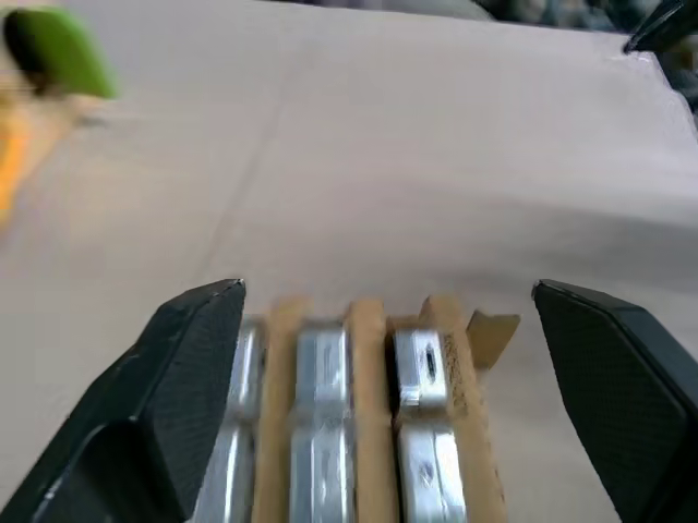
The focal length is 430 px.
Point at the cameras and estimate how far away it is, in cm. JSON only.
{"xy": [322, 371], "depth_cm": 20.0}
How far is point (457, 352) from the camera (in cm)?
21.6
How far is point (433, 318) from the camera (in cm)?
22.6
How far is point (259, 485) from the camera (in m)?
0.174
